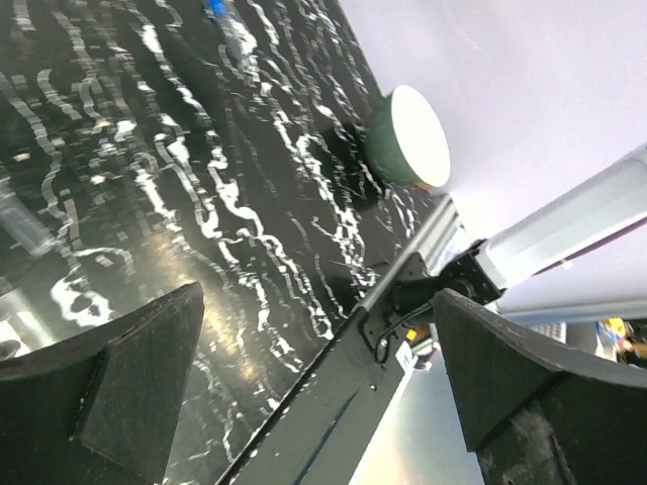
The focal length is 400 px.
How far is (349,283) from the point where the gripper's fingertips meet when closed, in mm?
352

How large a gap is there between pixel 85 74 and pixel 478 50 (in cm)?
57.3

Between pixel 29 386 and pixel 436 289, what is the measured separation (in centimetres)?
47.7

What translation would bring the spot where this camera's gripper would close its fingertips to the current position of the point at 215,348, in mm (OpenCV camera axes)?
(-94, 70, 197)

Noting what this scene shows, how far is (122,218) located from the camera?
312mm

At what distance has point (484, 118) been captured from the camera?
2.232 feet

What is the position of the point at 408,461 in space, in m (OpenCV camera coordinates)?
(0.109, 0.278, 0.505)

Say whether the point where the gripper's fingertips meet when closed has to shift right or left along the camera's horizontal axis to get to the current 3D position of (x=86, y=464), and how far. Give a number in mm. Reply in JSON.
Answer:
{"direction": "left", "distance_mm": 45}

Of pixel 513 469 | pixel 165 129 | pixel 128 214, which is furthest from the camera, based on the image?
pixel 165 129

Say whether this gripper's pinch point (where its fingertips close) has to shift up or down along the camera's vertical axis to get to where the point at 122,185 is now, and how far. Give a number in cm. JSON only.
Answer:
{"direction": "up", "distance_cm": 6.9}

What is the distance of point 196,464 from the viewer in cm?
31.2

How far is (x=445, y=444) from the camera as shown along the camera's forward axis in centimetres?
57.5

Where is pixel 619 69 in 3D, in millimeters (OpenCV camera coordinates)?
(422, -254, 559)

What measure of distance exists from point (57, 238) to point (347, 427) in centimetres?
33.9

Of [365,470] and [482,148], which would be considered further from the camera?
[482,148]

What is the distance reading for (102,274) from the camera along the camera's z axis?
29.2 centimetres

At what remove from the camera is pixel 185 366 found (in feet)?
0.424

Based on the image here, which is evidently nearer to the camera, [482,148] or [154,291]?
[154,291]

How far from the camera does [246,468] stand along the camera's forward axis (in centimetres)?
34.0

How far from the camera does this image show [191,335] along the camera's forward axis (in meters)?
0.135

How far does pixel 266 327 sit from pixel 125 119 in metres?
0.226

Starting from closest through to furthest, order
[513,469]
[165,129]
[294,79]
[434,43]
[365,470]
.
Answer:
[513,469]
[165,129]
[365,470]
[294,79]
[434,43]

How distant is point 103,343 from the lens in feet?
0.286

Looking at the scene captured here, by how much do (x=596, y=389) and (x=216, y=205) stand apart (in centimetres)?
35.4

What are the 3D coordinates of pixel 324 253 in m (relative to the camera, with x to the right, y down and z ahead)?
(-0.001, 0.008, 0.478)

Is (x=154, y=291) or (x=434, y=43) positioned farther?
(x=434, y=43)

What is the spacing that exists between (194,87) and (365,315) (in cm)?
32.6
